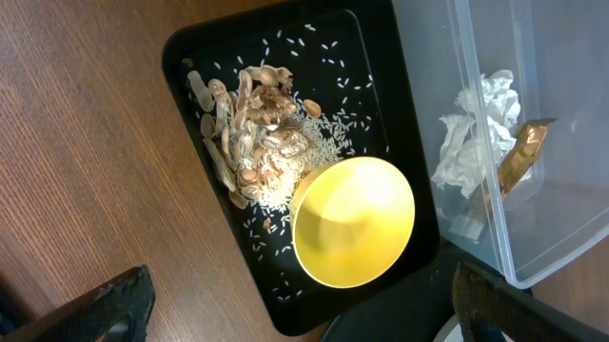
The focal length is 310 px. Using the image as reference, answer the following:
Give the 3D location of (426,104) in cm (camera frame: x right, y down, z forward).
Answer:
(12.1, -6.8, 31.0)

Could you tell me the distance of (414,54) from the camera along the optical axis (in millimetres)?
292

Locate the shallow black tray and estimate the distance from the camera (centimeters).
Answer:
(190, 57), 24.1 centimeters

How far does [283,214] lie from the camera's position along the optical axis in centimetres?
29.3

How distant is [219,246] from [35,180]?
147 mm

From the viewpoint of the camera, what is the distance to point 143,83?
0.780 feet

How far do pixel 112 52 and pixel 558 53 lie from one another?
42.8 centimetres

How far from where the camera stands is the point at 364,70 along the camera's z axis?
0.294 metres

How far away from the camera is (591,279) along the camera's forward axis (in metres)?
0.496

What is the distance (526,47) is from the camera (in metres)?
0.346

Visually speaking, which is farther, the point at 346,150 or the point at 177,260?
the point at 346,150

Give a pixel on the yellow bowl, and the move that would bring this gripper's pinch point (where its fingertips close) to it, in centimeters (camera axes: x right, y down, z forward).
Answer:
[354,223], offset (5.0, 1.9, 21.7)

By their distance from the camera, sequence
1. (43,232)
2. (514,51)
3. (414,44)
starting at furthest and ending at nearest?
(514,51), (414,44), (43,232)

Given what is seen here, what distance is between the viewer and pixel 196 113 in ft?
0.821

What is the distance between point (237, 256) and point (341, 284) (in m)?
0.099

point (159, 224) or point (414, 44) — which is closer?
point (159, 224)

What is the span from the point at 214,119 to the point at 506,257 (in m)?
0.273

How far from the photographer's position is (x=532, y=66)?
351mm

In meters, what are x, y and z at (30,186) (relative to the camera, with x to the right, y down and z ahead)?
(-0.204, 0.011, 0.226)
